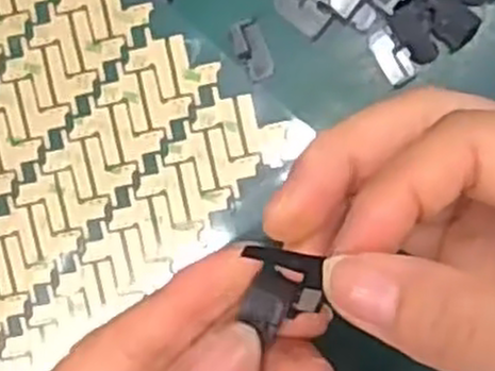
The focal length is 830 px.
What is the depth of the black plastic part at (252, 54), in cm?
30.5
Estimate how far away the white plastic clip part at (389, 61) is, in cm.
30.1
